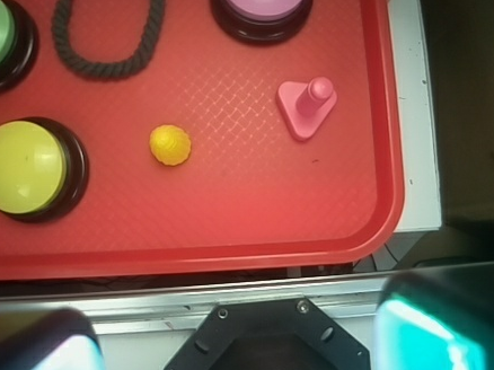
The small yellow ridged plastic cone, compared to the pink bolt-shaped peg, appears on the left side in the image.
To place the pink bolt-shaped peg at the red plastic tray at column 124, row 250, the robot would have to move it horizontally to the left in the image.
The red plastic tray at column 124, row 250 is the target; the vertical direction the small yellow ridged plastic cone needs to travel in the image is down.
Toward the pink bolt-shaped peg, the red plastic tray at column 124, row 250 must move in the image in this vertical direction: up.
